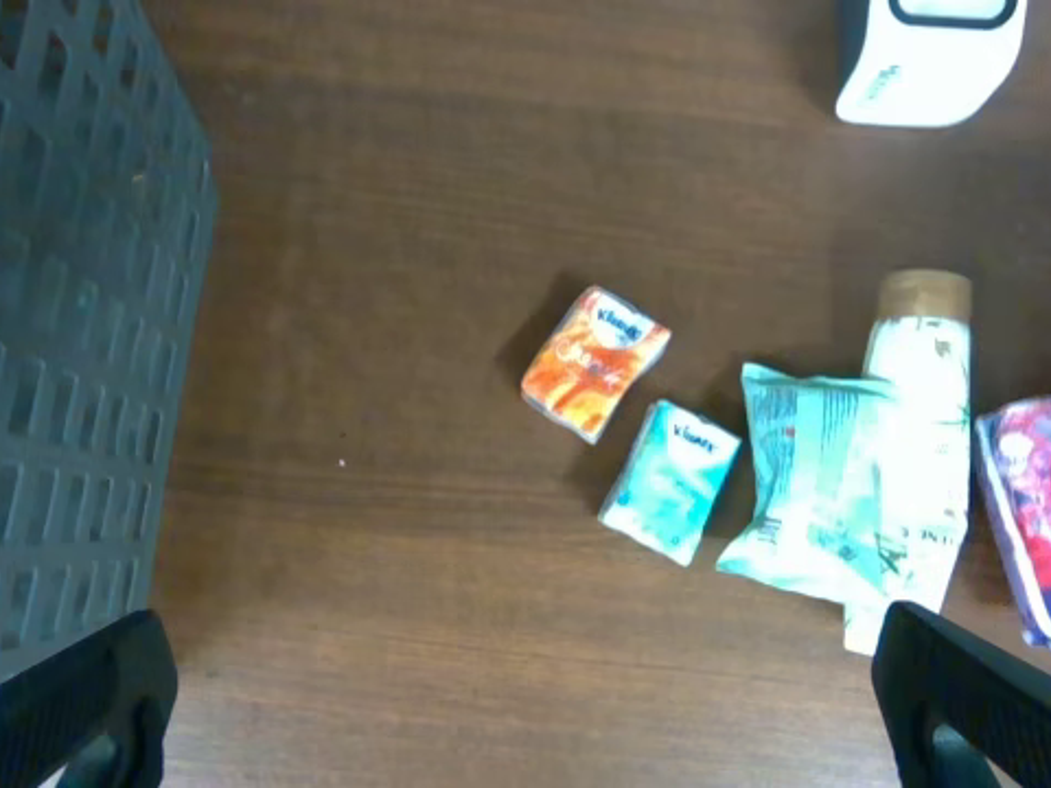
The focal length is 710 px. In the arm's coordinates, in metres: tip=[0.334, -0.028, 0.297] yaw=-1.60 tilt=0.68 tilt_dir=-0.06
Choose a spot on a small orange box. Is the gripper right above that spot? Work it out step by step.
Small orange box: at (603, 349)
Going straight down, the gripper lands at: (512, 579)
Offset right in the image ≈ 0.048 m
Offset up in the image ≈ 0.125 m
Image right, in the arm's axes = (cos(yaw), sin(yaw)) = (cos(-1.60), sin(-1.60)) = (-0.029, -1.000)
Image up, in the arm's axes = (-sin(yaw), cos(yaw)) = (1.000, -0.029)
Move = offset right × image right + offset up × image up = 0.048 × (-0.029, -1.000) + 0.125 × (1.000, -0.029) = (0.124, -0.052) m
Target = tip + move = (0.334, -0.028) + (0.124, -0.052) = (0.458, -0.080) m
Length of the move = √(0.124² + (-0.052)²) = 0.134 m
Lined up (within 0.02 m)? 0.134 ≥ 0.02, so no
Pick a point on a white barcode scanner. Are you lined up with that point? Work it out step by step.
White barcode scanner: at (929, 51)
Going straight down, the gripper lands at: (512, 579)
Offset right in the image ≈ 0.234 m
Offset up in the image ≈ 0.295 m
Image right, in the arm's axes = (cos(yaw), sin(yaw)) = (cos(-1.60), sin(-1.60)) = (-0.029, -1.000)
Image up, in the arm's axes = (-sin(yaw), cos(yaw)) = (1.000, -0.029)
Move = offset right × image right + offset up × image up = 0.234 × (-0.029, -1.000) + 0.295 × (1.000, -0.029) = (0.288, -0.243) m
Target = tip + move = (0.334, -0.028) + (0.288, -0.243) = (0.622, -0.271) m
Length of the move = √(0.288² + (-0.243)²) = 0.377 m
Lined up (within 0.02 m)? 0.377 ≥ 0.02, so no
